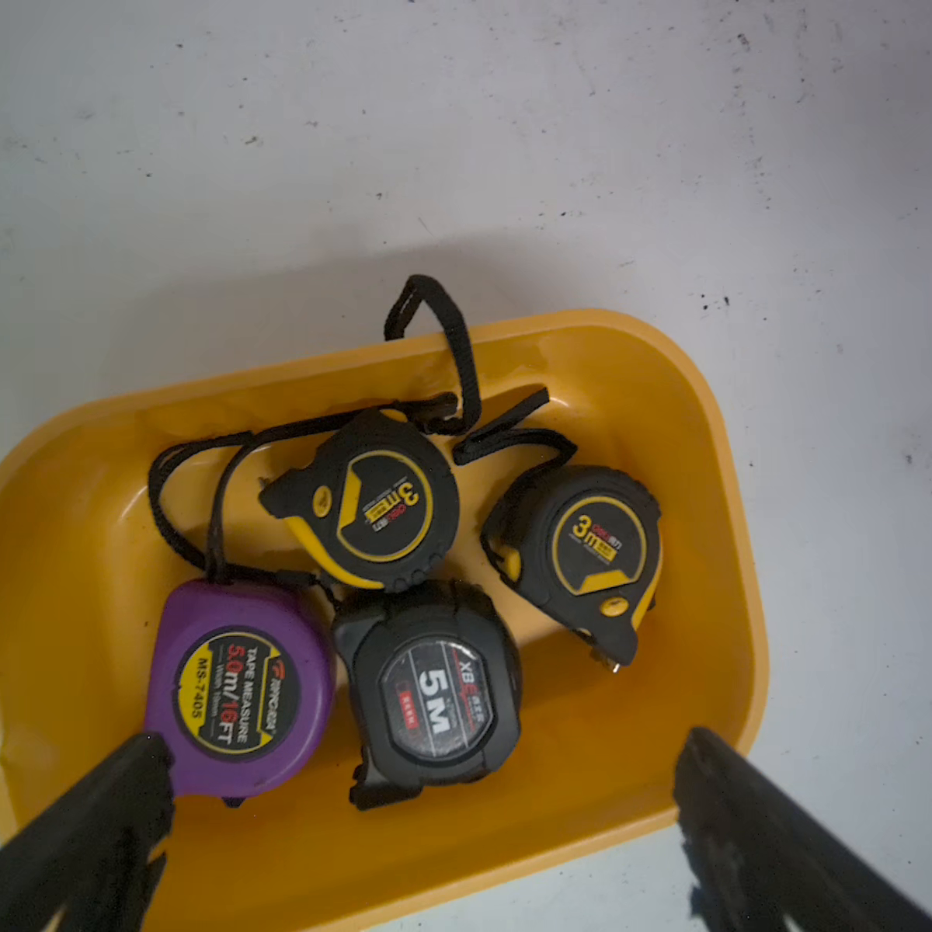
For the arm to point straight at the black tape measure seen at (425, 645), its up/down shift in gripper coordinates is 52 mm down.
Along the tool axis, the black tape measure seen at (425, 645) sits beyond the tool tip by 77 mm.
